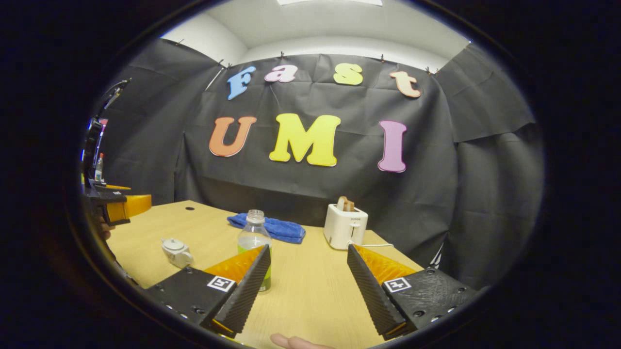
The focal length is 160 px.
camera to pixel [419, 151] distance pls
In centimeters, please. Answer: 65.4
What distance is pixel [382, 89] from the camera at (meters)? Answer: 0.758
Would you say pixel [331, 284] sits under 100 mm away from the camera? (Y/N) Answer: N.
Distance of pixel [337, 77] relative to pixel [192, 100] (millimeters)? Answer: 1230
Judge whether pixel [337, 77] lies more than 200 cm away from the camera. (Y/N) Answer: N.
